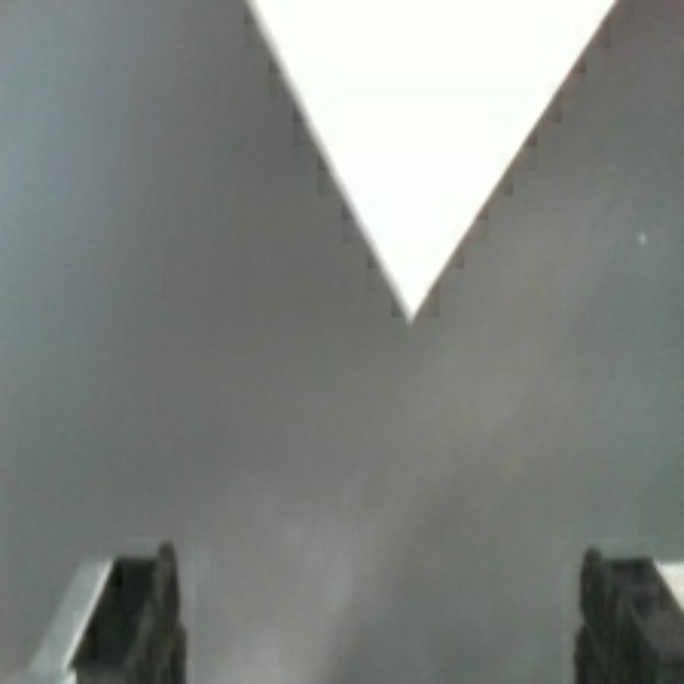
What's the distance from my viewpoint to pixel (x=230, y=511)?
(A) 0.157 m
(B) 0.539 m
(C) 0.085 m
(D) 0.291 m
(A)

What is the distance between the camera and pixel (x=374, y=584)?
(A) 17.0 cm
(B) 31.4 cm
(A)

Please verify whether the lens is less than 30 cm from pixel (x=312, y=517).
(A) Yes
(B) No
(A)

